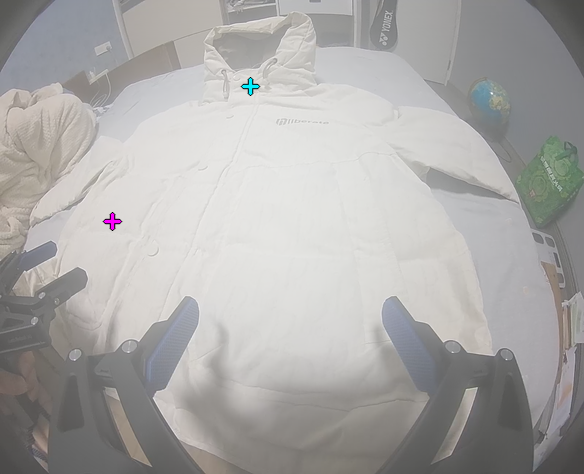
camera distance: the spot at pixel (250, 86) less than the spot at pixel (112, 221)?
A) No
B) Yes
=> A
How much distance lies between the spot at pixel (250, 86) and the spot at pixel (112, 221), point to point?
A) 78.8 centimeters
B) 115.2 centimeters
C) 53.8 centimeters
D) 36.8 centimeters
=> D
